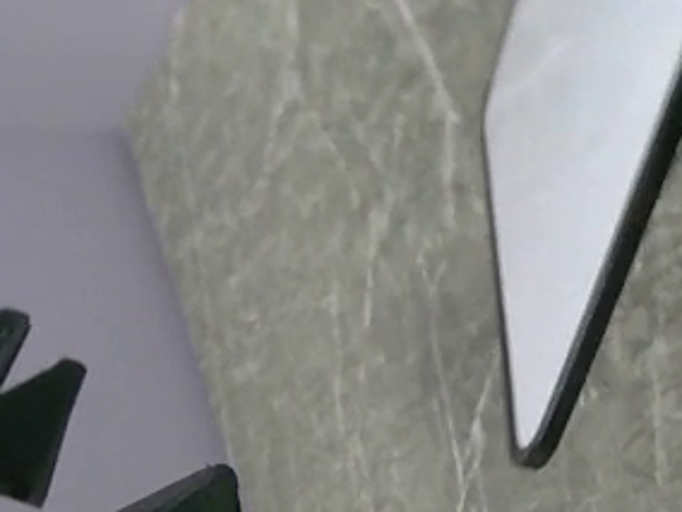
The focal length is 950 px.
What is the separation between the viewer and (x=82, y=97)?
0.990m

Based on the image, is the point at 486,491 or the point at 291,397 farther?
the point at 291,397

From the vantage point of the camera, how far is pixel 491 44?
0.539 meters

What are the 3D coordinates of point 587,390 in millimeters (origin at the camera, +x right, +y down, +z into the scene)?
(134, 73, 500)

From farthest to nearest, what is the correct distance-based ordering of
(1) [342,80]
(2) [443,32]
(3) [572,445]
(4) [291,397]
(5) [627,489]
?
1. (4) [291,397]
2. (1) [342,80]
3. (2) [443,32]
4. (3) [572,445]
5. (5) [627,489]

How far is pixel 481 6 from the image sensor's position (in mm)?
542

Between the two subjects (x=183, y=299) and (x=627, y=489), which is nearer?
(x=627, y=489)

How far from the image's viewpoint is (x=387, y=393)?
0.673 metres

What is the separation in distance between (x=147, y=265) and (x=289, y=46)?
367 millimetres

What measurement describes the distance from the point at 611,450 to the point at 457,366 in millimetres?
136

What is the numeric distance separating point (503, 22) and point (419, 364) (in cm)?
23.0

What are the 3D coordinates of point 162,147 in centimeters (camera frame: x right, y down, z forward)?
(-16.4, -9.9, 95.8)

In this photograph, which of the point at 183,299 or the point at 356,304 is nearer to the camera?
the point at 356,304

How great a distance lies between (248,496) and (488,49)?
0.525 m

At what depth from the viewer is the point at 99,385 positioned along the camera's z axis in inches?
37.22

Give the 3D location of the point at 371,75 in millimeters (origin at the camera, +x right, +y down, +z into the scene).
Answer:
(22, -117, 644)

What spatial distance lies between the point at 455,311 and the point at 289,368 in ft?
0.792

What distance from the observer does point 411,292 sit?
63.4 cm

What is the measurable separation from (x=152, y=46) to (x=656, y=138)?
792 mm

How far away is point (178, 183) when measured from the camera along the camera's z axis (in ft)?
3.073

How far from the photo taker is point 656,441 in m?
0.460

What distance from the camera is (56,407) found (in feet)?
1.765

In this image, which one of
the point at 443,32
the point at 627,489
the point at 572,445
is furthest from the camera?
the point at 443,32
